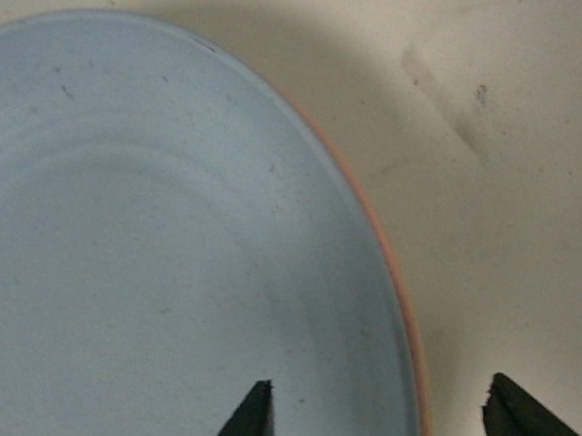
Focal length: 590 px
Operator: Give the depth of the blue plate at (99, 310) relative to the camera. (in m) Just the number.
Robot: 0.188
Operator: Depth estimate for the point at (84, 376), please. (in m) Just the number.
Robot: 0.186
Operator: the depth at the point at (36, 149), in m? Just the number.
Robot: 0.205
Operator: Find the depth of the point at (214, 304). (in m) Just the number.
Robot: 0.172
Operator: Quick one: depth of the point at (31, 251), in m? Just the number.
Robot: 0.204
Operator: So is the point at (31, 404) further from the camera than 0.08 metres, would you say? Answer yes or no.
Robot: Yes.
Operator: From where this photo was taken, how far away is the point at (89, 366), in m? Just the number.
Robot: 0.186
